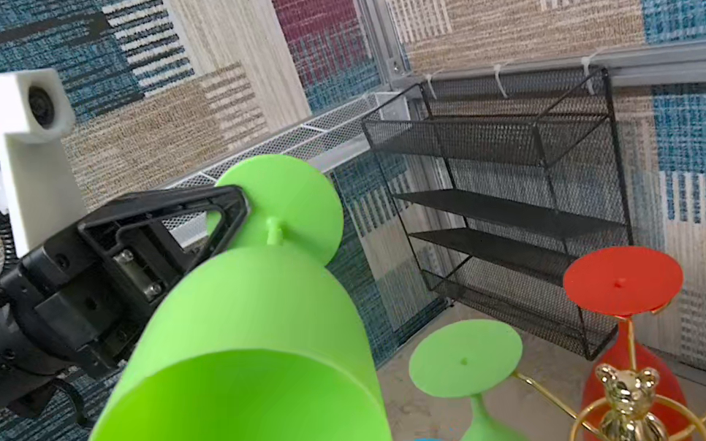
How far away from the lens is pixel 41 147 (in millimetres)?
285

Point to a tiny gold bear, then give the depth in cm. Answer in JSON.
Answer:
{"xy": [628, 422], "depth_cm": 21.4}

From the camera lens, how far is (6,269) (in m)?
0.272

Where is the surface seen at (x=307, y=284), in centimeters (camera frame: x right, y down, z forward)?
(-1.5, 2.1, 17.2)

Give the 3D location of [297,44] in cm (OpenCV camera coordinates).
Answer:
(-7.6, -24.2, 78.1)

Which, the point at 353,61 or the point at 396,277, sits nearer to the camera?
the point at 353,61

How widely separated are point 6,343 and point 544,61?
55.4 cm

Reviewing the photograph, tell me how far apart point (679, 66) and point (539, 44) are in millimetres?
195

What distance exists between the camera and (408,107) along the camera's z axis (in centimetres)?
78.0

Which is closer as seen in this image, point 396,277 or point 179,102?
point 179,102

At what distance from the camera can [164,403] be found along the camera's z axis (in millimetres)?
164

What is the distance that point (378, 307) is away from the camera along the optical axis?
0.916 metres

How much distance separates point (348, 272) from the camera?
0.876 metres

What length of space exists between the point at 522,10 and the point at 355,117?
0.299 meters

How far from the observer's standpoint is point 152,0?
679mm

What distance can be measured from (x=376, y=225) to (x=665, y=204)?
0.474 m

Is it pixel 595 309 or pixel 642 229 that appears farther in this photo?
pixel 642 229

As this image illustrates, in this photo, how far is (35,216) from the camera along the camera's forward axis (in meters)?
0.281
